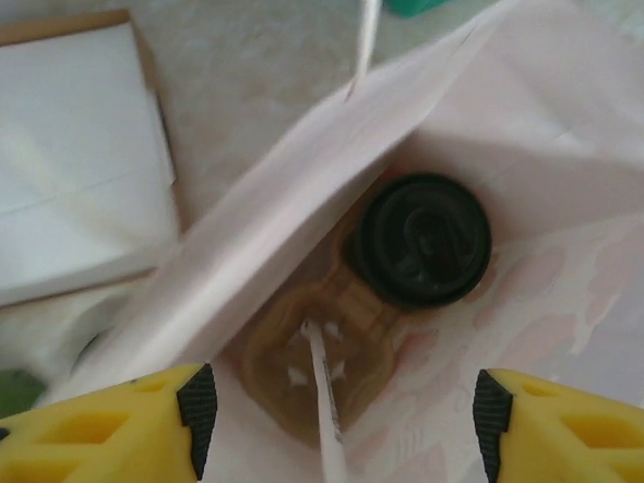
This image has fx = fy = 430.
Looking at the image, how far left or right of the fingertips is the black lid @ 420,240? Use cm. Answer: right 4.6 cm
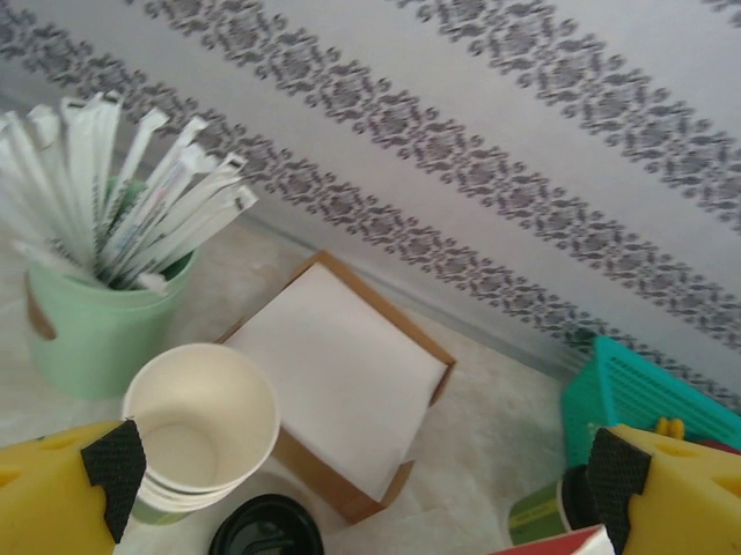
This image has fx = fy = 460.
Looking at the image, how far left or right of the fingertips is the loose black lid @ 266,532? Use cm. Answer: left 7.9 cm
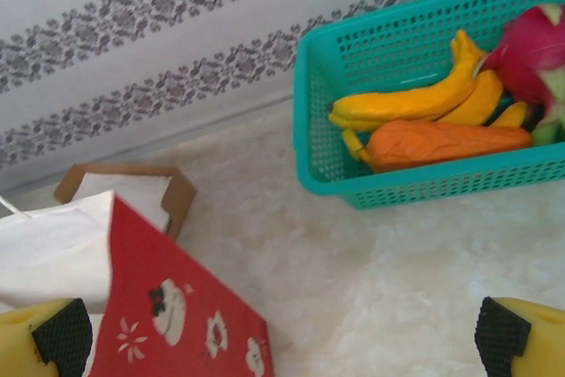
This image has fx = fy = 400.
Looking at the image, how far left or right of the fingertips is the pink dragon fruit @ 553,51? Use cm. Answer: right 27.1 cm
